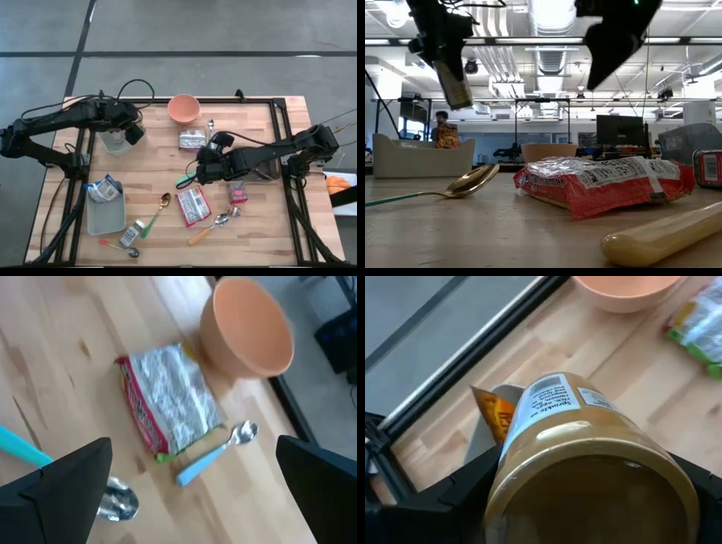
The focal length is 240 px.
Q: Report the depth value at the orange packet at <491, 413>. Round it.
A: Close to 0.23 metres.
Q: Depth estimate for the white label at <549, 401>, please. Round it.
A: 0.09 metres, roughly.
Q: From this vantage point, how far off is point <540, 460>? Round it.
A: I'd estimate 0.06 metres.
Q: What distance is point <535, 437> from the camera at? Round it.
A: Roughly 0.07 metres.
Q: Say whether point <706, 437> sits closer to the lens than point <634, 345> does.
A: Yes.
